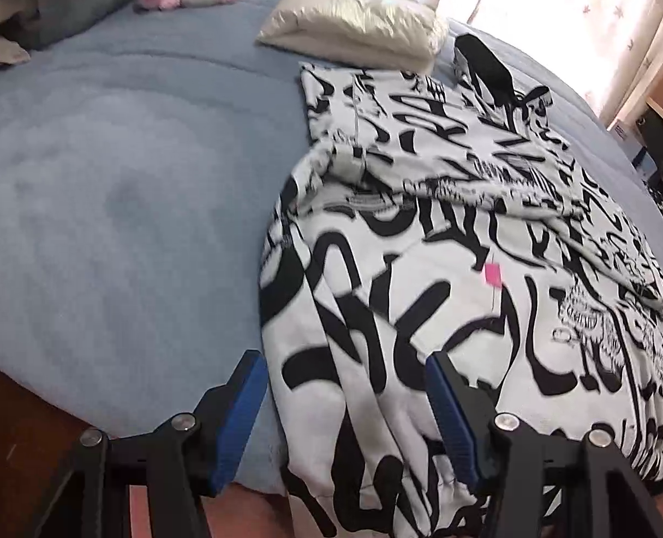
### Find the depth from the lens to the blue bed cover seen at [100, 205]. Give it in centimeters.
Maybe 21.3 cm.

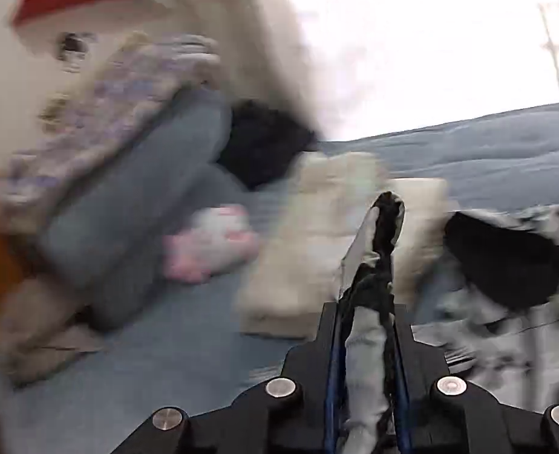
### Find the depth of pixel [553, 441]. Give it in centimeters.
Maybe 4.8 cm.

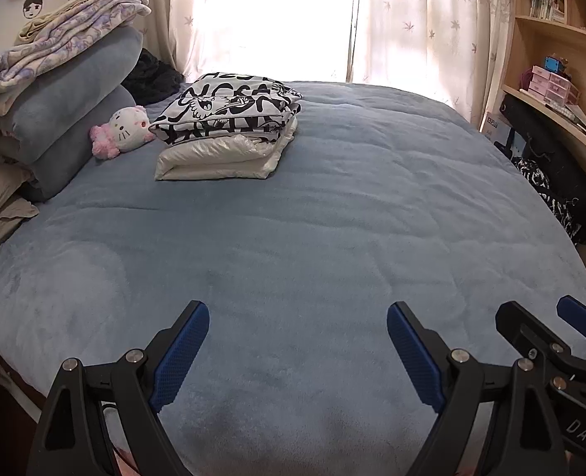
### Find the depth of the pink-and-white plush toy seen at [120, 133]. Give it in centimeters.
Maybe 69.0 cm.

